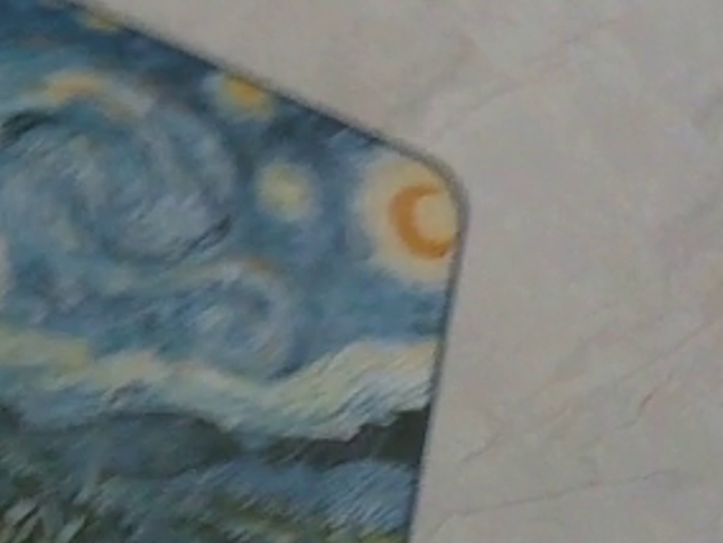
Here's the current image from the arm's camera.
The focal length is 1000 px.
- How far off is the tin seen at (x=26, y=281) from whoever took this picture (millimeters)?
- It's 205 millimeters away.
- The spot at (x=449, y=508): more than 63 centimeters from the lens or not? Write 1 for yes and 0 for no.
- 0
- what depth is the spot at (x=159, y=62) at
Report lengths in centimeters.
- Roughly 23.0 centimeters.
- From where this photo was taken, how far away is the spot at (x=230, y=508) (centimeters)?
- The depth is 21.2 centimeters.
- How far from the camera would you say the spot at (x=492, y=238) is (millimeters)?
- 358 millimeters or so.
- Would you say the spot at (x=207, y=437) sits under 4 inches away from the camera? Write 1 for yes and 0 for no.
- 0
